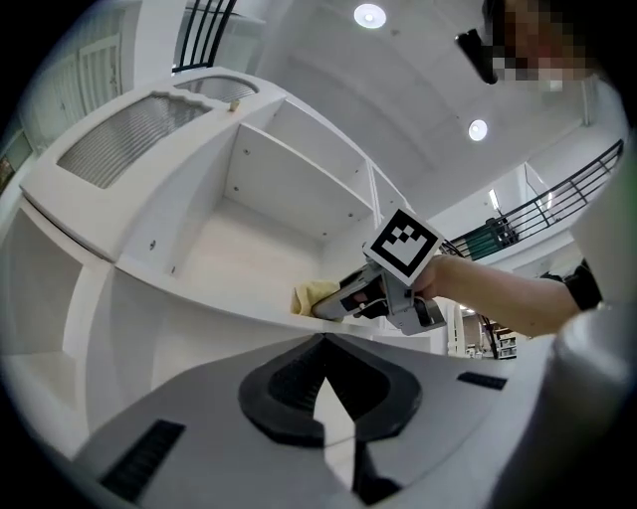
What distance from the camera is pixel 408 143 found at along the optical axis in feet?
8.754

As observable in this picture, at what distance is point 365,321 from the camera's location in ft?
0.928

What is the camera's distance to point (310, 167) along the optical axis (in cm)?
30.6

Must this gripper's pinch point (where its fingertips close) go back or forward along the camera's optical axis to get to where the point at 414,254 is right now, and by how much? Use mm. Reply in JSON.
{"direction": "forward", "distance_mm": 27}

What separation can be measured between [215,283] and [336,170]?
61.7 centimetres

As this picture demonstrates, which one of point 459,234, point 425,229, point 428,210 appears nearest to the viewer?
point 425,229

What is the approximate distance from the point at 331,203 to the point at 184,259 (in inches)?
15.57

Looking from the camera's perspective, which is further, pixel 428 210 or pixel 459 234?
pixel 428 210

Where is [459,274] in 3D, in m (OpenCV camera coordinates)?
(0.160, 0.021, 0.138)

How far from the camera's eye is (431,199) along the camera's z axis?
3.623 m

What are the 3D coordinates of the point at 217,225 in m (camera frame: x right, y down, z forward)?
(-0.289, -0.089, 0.365)

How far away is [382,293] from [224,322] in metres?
0.371

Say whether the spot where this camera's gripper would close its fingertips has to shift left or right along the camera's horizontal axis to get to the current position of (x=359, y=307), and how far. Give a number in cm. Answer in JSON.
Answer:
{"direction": "right", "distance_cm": 4.0}

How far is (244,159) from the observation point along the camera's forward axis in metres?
0.292

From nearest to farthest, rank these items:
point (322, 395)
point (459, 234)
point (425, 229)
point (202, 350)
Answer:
point (425, 229) → point (202, 350) → point (322, 395) → point (459, 234)

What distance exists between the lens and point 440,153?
257.4cm

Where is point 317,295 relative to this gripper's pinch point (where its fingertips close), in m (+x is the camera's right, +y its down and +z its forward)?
(-0.015, 0.004, 0.107)

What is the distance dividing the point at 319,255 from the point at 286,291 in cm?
18.6

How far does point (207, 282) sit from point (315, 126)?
61.7 cm

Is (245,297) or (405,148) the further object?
(405,148)

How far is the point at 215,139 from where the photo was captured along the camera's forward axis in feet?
0.576

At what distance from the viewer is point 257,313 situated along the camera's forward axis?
5.92 inches

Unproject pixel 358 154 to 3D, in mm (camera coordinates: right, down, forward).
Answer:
(150, -416, 528)

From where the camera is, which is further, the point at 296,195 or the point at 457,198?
the point at 457,198

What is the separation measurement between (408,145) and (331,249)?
3899 mm

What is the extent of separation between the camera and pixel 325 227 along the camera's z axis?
0.486m

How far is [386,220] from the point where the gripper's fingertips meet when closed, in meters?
0.114
